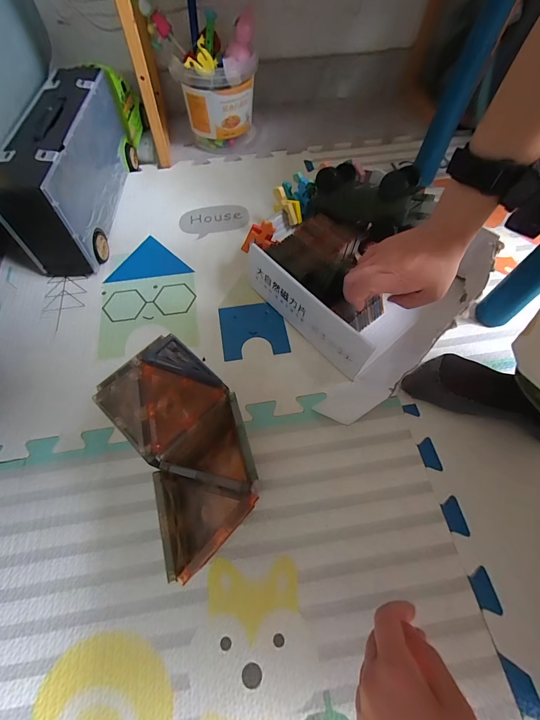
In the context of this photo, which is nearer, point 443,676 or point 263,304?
point 443,676

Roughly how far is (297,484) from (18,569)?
0.322 meters

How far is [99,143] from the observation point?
1.691 feet

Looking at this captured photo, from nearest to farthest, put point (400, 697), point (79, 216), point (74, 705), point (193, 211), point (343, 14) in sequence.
point (400, 697) → point (74, 705) → point (79, 216) → point (193, 211) → point (343, 14)

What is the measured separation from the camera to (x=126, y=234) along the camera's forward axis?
0.564 meters

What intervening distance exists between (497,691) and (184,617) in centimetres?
30.5

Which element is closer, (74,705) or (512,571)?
(74,705)

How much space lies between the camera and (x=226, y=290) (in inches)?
20.05

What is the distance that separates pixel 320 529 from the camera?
0.358 metres

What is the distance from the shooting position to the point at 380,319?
0.478m

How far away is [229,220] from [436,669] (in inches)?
25.00

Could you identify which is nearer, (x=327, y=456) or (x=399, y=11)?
(x=327, y=456)

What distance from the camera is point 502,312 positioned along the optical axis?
0.467m

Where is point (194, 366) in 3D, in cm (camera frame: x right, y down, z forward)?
(-6.5, 0.5, 25.7)

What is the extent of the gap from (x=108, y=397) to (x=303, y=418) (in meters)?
0.248

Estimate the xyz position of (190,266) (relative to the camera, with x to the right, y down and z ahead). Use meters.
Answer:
(-0.140, -0.166, 0.531)

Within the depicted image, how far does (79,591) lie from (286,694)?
23.1cm

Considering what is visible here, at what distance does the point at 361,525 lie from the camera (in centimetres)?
36.0

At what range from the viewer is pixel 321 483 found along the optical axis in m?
0.379

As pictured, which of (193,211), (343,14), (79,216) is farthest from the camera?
(343,14)

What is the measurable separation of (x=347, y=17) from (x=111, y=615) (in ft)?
3.941

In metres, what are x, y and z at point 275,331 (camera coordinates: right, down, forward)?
(0.007, -0.045, 0.474)

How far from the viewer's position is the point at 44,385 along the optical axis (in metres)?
0.422
